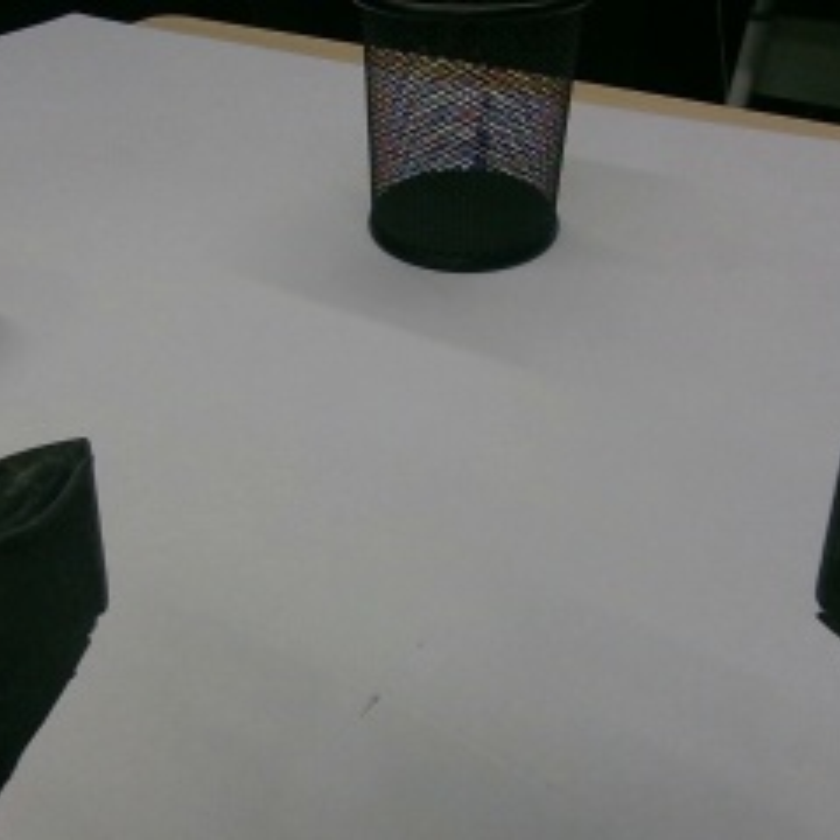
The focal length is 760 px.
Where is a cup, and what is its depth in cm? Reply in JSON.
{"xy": [470, 61], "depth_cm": 25.6}
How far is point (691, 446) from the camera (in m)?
0.232
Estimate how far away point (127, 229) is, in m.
0.343
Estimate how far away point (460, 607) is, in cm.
19.2
